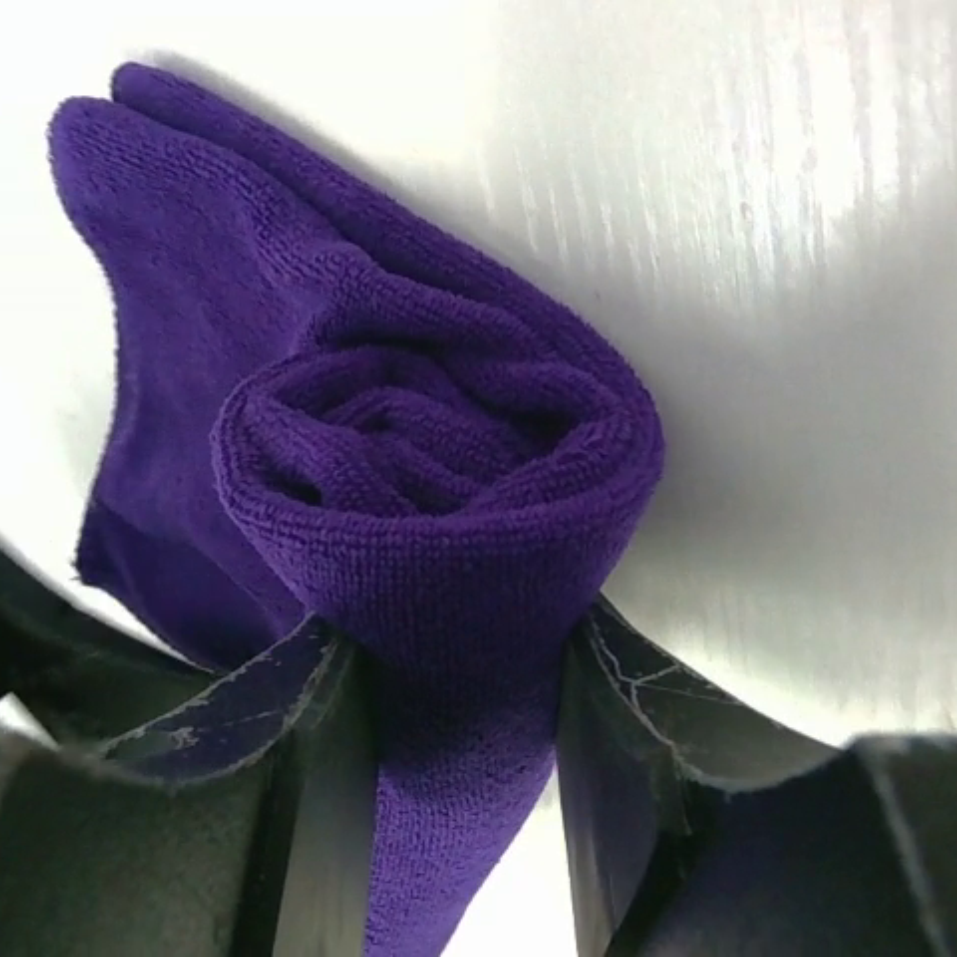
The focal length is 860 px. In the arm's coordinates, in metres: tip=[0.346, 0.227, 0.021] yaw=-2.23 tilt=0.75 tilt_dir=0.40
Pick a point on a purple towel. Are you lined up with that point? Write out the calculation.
Purple towel: pixel (403, 459)
Where the gripper would land if lowered vertically: (519, 538)
Error right in the picture ≈ -0.001 m
Error up in the picture ≈ 0.029 m
Picture right, in the arm's axes = (cos(yaw), sin(yaw)) = (cos(-2.23), sin(-2.23)) = (-0.612, -0.790)
Picture up, in the arm's axes = (-sin(yaw), cos(yaw)) = (0.790, -0.612)
Move = error right · picture right + error up · picture up = -0.001 · (-0.612, -0.790) + 0.029 · (0.790, -0.612) = (0.024, -0.017) m
New position = tip + move = (0.346, 0.227) + (0.024, -0.017) = (0.370, 0.210) m
Distance to move = √(0.024² + (-0.017)²) = 0.029 m
Lined up (within 0.02 m)? 0.029 ≥ 0.02, so no
